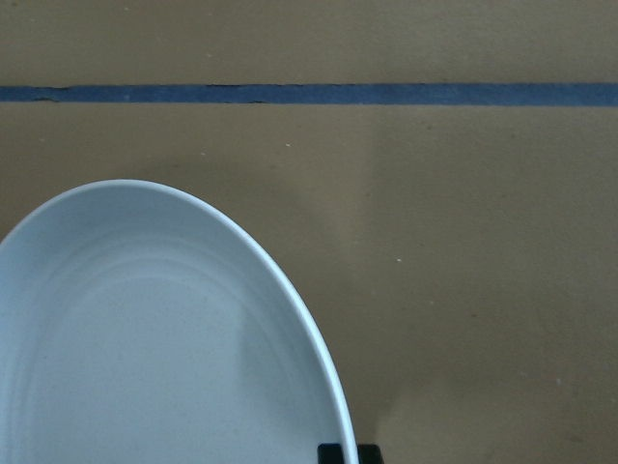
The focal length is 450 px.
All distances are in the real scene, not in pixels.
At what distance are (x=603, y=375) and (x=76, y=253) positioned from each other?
9.35 inches

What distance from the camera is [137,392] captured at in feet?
0.680

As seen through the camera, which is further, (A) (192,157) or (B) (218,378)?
(A) (192,157)

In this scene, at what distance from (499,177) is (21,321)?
0.795 feet

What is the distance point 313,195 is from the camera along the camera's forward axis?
0.211m

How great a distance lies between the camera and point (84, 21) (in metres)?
0.257

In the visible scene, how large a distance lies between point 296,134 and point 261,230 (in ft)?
0.162

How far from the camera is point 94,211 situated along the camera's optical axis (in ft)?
0.690

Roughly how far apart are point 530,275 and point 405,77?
103mm

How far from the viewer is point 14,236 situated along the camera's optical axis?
0.213 metres

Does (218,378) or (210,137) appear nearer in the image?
(218,378)

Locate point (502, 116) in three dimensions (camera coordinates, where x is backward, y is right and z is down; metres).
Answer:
(-0.194, 0.083, -0.049)

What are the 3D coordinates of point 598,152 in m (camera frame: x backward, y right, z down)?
(-0.183, 0.118, -0.032)

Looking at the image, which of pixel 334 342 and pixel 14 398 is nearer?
pixel 334 342

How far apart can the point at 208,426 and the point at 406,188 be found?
13.6 cm

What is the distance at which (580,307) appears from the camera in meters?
0.178

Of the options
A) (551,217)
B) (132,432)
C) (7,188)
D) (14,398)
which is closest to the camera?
(551,217)

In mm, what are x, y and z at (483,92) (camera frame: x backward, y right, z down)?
(-197, 76, -61)

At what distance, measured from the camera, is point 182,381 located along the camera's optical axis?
20.1 cm

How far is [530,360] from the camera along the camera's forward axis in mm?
180

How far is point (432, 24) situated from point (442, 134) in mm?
53

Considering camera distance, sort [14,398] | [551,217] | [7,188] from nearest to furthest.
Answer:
1. [551,217]
2. [14,398]
3. [7,188]

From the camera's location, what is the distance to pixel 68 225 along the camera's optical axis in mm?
214
